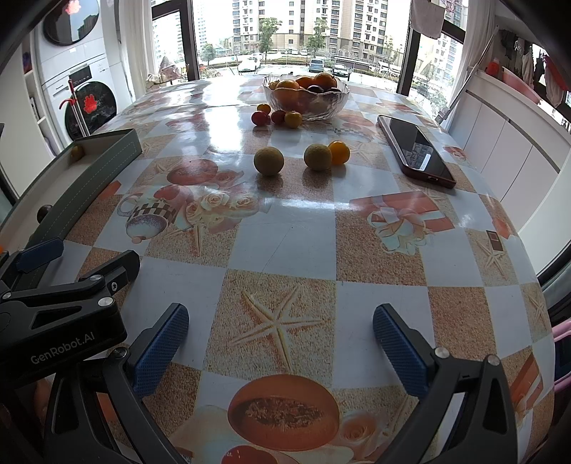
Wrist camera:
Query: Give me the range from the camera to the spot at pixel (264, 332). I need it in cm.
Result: 10.8 cm
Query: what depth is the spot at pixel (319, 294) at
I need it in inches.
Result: 4.8 in
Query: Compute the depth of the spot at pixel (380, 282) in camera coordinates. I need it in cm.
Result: 12.5 cm
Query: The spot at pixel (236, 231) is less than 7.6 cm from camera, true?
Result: no
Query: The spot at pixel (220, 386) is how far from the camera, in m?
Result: 0.090 m
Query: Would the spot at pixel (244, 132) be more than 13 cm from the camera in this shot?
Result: yes
